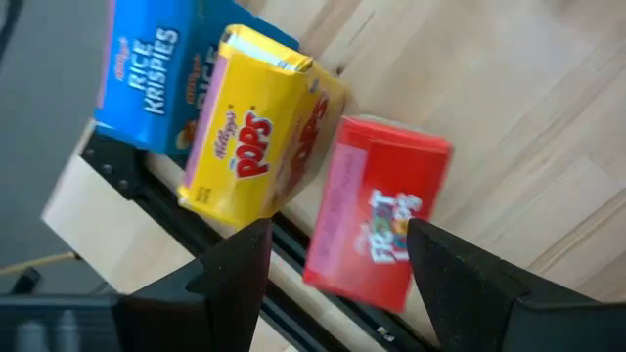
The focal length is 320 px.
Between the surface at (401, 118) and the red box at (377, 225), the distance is 12.3 cm.
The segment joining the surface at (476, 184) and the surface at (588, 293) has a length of 10.7 cm.
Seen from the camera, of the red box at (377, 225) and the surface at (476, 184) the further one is the surface at (476, 184).
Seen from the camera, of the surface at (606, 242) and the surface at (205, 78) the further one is the surface at (606, 242).
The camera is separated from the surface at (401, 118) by 22.3 cm.
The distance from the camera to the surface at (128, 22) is 12.0 cm.
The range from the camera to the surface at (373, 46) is 21.8 cm.
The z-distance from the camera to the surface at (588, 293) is 21.6 cm.
